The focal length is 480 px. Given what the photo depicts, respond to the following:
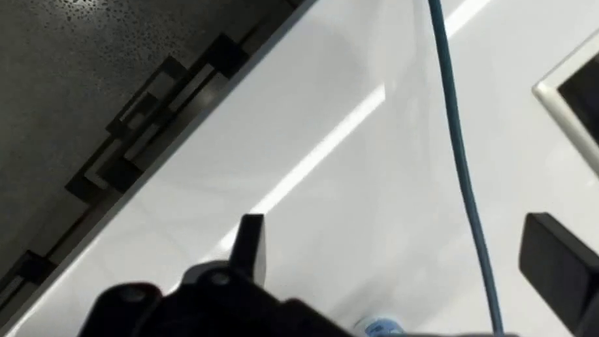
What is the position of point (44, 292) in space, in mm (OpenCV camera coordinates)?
(-252, 123, 477)

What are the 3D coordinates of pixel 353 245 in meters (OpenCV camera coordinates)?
(0.056, 0.080, 0.494)

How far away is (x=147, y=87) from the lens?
1.260m

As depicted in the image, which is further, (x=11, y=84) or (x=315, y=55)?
(x=11, y=84)

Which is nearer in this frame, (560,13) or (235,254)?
(235,254)

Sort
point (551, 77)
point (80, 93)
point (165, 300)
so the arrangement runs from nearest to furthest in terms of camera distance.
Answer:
point (165, 300) < point (551, 77) < point (80, 93)

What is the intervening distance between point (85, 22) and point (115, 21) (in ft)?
0.231

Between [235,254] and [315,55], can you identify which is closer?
[235,254]

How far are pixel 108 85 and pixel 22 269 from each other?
0.765 metres

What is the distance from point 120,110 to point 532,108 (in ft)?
3.615

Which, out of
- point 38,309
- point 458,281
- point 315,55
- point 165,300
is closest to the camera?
point 165,300

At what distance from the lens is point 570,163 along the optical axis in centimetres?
47.9

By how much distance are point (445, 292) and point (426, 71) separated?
259 millimetres

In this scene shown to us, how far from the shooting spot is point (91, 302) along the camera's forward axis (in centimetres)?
48.7

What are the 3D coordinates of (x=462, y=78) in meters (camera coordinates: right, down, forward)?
(0.146, -0.081, 0.427)

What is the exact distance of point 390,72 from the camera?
418mm

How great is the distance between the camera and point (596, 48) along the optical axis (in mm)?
428

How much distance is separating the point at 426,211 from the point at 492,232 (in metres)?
0.083

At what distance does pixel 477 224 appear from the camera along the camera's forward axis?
36.4cm

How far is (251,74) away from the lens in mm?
406

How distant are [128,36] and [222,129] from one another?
3.001ft

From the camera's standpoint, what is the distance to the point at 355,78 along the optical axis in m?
0.417

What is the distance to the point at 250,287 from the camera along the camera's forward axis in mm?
112
